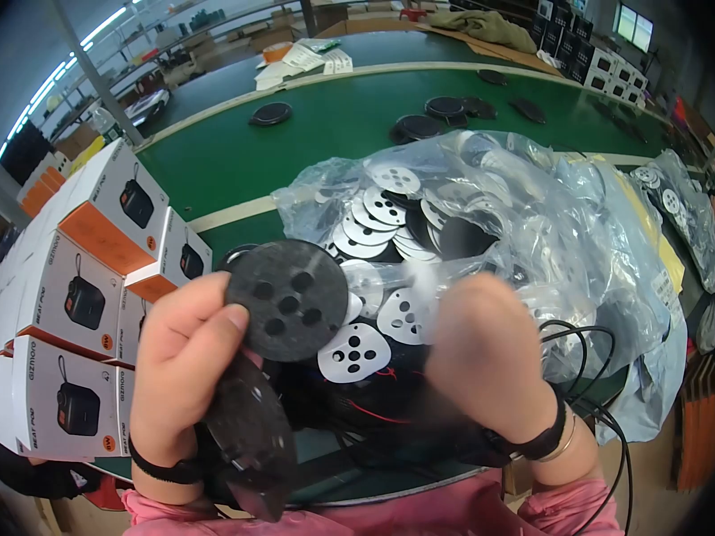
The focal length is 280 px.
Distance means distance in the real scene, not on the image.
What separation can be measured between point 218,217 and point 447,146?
0.371 meters

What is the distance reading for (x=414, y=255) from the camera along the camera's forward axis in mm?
289

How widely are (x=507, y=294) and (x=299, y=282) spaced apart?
114 mm

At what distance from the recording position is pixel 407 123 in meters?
0.476

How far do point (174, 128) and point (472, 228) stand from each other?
0.812m

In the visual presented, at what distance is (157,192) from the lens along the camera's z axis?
0.825 ft

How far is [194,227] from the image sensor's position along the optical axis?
1.294 ft

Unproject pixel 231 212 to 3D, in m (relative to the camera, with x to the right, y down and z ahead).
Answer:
(-0.198, -0.088, 0.396)

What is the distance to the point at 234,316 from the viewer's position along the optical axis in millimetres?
115

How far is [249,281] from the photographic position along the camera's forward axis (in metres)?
0.121

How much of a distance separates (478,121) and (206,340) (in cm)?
60.8

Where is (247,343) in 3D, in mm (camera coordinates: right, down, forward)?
(-55, 38, 128)

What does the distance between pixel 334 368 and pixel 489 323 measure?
13.4 centimetres

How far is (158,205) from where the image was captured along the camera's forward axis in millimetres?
250

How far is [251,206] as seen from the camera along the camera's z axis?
15.18 inches

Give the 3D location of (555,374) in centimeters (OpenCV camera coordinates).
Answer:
(22.4, 11.6, 23.2)

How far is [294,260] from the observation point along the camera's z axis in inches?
4.93
